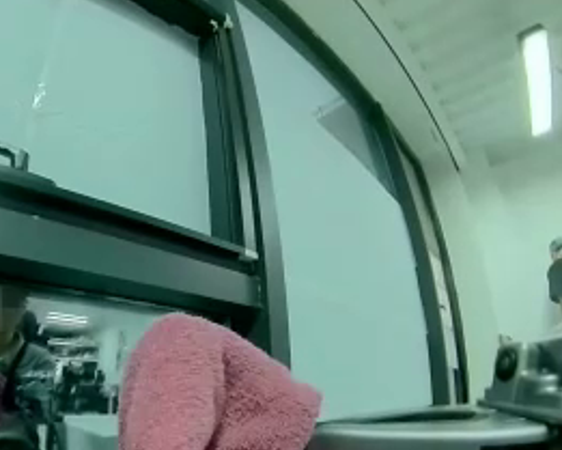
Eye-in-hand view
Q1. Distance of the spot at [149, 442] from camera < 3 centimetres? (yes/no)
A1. no

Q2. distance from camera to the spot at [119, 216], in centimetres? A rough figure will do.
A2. 41

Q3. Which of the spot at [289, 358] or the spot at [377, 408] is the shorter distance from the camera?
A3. spot at [289, 358]

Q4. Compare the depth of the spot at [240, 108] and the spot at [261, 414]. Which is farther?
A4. spot at [240, 108]

